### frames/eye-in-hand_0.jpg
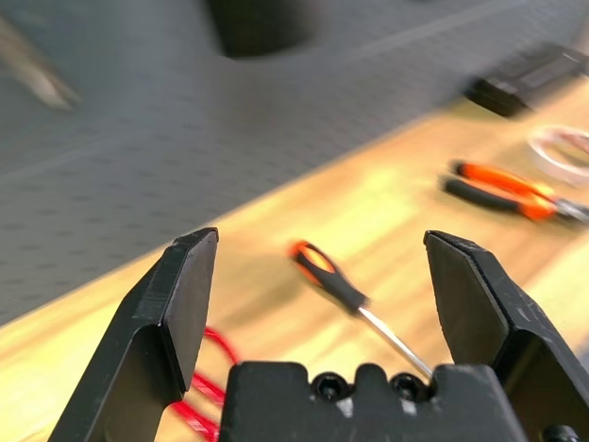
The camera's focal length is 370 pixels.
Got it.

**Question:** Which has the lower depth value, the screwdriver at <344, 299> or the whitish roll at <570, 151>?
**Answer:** The screwdriver

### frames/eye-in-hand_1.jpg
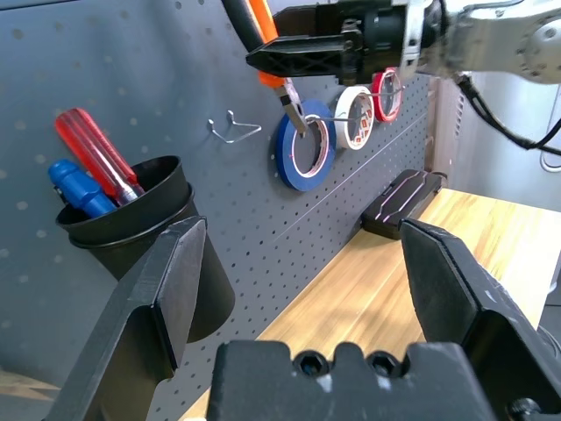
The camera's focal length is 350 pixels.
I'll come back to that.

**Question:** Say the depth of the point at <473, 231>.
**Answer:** 59 cm

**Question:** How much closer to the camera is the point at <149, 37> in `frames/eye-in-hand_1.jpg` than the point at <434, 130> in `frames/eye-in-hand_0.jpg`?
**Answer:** 21 cm

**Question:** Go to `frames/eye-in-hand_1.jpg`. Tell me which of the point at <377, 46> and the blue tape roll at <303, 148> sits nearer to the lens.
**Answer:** The point at <377, 46>

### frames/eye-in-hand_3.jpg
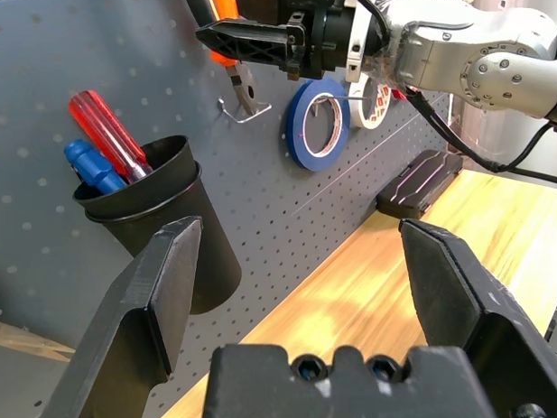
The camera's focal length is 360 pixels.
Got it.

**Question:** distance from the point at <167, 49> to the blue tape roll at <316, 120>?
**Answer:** 22 cm

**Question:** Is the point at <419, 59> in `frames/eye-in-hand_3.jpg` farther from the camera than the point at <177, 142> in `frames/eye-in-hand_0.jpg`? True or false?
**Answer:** False

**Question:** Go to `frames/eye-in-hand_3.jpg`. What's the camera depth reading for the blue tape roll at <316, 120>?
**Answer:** 46 cm

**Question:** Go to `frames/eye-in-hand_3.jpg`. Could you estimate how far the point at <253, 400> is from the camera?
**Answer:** 5 cm

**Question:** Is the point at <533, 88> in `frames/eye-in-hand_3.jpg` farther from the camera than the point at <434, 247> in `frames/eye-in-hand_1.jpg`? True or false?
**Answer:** True

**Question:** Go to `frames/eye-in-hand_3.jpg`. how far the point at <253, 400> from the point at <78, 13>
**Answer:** 29 cm

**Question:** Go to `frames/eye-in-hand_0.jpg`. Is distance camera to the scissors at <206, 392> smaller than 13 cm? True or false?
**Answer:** False

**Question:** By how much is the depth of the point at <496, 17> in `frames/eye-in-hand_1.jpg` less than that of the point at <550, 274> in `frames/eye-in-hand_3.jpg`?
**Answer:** 24 cm

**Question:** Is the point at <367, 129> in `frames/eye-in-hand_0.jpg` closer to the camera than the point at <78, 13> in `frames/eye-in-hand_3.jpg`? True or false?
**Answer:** False

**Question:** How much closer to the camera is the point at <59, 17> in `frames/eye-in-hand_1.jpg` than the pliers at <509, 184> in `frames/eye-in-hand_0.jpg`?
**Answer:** 17 cm

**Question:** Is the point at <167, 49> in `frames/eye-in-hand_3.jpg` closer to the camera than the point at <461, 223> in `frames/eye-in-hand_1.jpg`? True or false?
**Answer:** True

